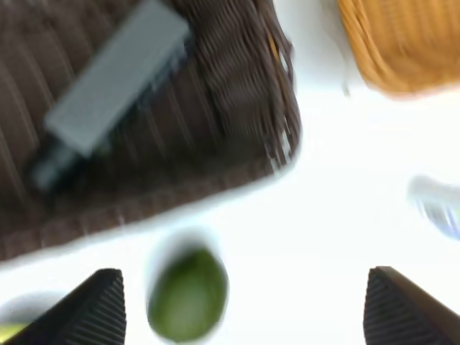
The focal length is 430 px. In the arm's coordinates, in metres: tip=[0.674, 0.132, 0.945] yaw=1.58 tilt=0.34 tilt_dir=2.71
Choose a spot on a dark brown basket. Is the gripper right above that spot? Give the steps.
Dark brown basket: at (237, 107)
Where the gripper would land: (206, 208)
Offset right in the picture ≈ 0.028 m
Offset up in the picture ≈ 0.060 m
Picture right, in the arm's axes = (cos(yaw), sin(yaw)) = (cos(1.58), sin(1.58)) = (-0.009, 1.000)
Picture up, in the arm's axes = (-sin(yaw), cos(yaw)) = (-1.000, -0.009)
Move = offset right · picture right + offset up · picture up = 0.028 · (-0.009, 1.000) + 0.060 · (-1.000, -0.009) = (-0.060, 0.027) m
New position = tip + move = (0.674, 0.132) + (-0.060, 0.027) = (0.614, 0.159) m
Length of the move = √((-0.060)² + 0.027²) = 0.066 m
Lined up (within 0.02 m)? 0.066 ≥ 0.02, so no
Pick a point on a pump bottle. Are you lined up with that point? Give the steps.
Pump bottle: at (108, 82)
Where the gripper would land: (206, 208)
Offset right in the picture ≈ -0.054 m
Offset up in the picture ≈ 0.074 m
Picture right, in the arm's axes = (cos(yaw), sin(yaw)) = (cos(1.58), sin(1.58)) = (-0.009, 1.000)
Picture up, in the arm's axes = (-sin(yaw), cos(yaw)) = (-1.000, -0.009)
Move = offset right · picture right + offset up · picture up = -0.054 · (-0.009, 1.000) + 0.074 · (-1.000, -0.009) = (-0.074, -0.055) m
New position = tip + move = (0.674, 0.132) + (-0.074, -0.055) = (0.600, 0.077) m
Length of the move = √((-0.074)² + (-0.055)²) = 0.092 m
Lined up (within 0.02 m)? 0.092 ≥ 0.02, so no
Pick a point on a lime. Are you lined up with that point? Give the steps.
Lime: at (187, 294)
Where the gripper would land: (206, 208)
Offset right in the picture ≈ -0.010 m
Offset up in the picture ≈ -0.071 m
Picture right, in the arm's axes = (cos(yaw), sin(yaw)) = (cos(1.58), sin(1.58)) = (-0.009, 1.000)
Picture up, in the arm's axes = (-sin(yaw), cos(yaw)) = (-1.000, -0.009)
Move = offset right · picture right + offset up · picture up = -0.010 · (-0.009, 1.000) + (-0.071) · (-1.000, -0.009) = (0.071, -0.009) m
New position = tip + move = (0.674, 0.132) + (0.071, -0.009) = (0.745, 0.123) m
Length of the move = √(0.071² + (-0.009)²) = 0.072 m
Lined up (within 0.02 m)? 0.072 ≥ 0.02, so no
